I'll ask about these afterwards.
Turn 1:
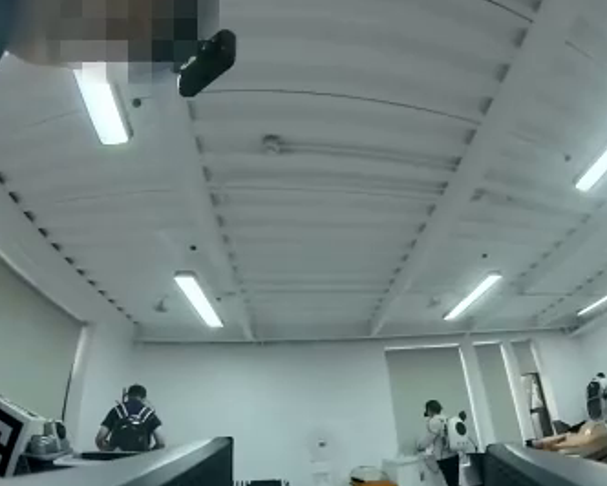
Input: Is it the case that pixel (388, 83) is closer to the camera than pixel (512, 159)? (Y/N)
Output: Y
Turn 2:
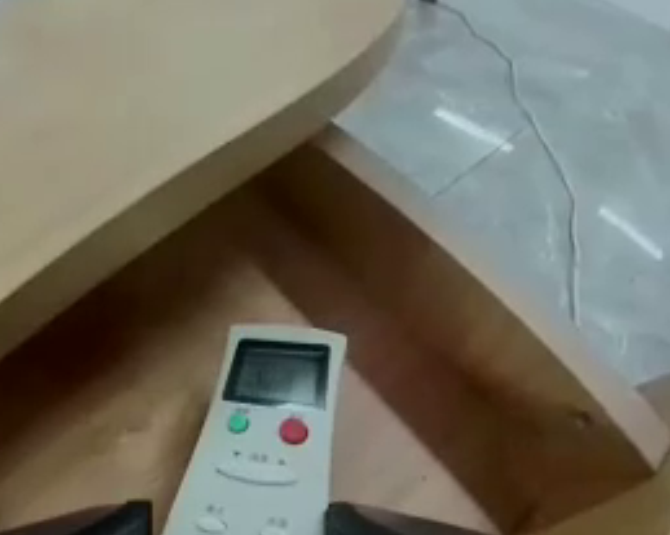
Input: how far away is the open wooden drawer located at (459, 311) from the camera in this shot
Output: Relative to the camera, the open wooden drawer located at (459, 311) sits at a depth of 0.5 ft.
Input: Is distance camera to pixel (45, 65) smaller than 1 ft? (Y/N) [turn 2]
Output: Y
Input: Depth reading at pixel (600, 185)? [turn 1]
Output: The depth of pixel (600, 185) is 5.8 ft.
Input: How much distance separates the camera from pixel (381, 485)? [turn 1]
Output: In camera coordinates, pixel (381, 485) has a depth of 8.0 ft.
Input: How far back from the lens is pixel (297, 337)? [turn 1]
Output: The image puts pixel (297, 337) at a depth of 13.3 ft.
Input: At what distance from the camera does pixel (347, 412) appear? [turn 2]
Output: Looking through the camera, pixel (347, 412) is about 0.6 ft away.
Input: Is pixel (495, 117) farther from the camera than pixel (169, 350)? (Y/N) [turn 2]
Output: Y
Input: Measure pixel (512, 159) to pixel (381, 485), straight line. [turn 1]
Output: Taking depth into account, pixel (512, 159) and pixel (381, 485) are 12.3 ft apart.
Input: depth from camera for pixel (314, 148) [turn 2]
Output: Pixel (314, 148) sits 0.5 ft from the camera.
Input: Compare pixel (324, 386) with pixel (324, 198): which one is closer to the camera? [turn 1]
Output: Between pixel (324, 386) and pixel (324, 198), the one closer to the camera is pixel (324, 198).
